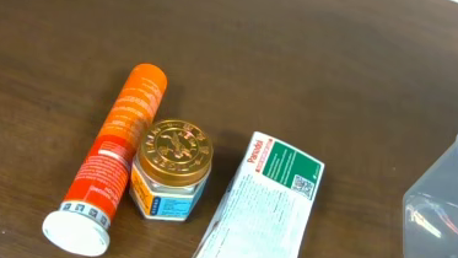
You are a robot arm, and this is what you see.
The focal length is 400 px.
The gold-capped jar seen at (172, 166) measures 3.9 centimetres across.
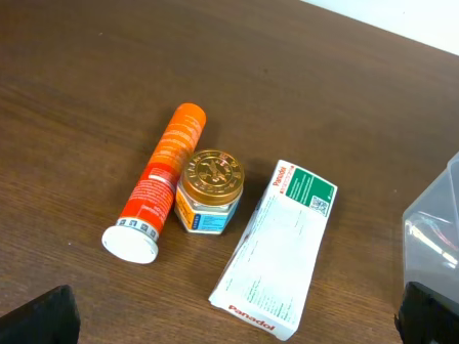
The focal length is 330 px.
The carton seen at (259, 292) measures 4.9 centimetres across.
